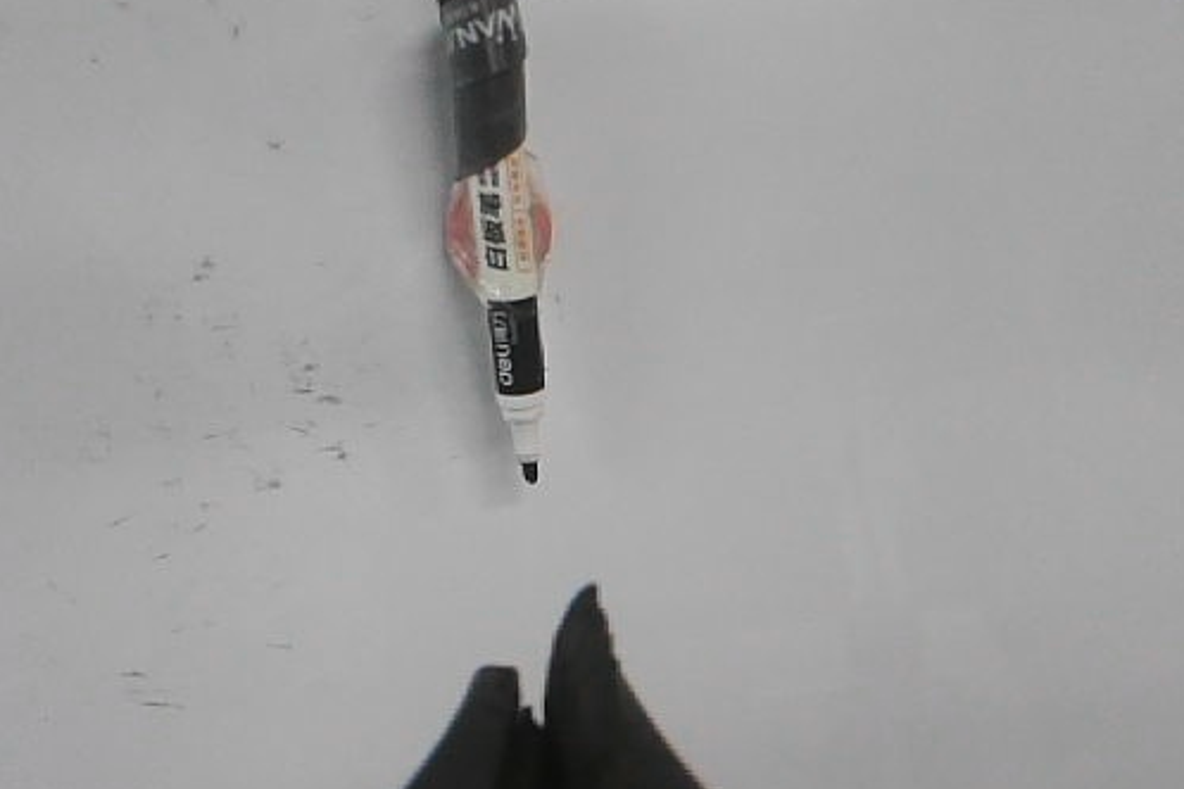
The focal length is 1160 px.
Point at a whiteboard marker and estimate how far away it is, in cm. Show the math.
Location: (495, 212)
Edge pixels: (447, 230), (549, 226)
Size in pixels = √((549 - 447)² + (230 - 226)²) = 102 px
Real size ≈ 2.8 cm
Distance = focal length × real size / size in pixels = 1160 × 2.8 / 102 = 31.8 cm
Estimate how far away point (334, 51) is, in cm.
30.9
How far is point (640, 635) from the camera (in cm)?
38.5
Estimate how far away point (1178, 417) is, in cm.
37.5
